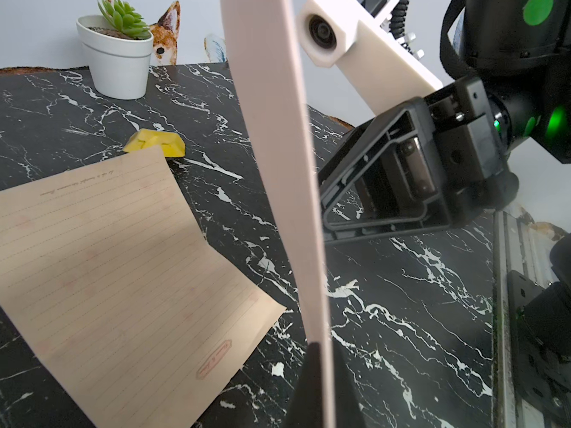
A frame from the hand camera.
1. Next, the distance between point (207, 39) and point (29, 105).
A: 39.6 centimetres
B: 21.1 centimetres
A
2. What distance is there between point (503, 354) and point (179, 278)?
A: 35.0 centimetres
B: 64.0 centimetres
A
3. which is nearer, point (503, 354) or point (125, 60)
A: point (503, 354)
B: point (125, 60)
A
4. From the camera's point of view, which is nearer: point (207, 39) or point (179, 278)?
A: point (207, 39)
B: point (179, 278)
B
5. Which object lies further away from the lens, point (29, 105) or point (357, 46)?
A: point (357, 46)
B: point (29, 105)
B
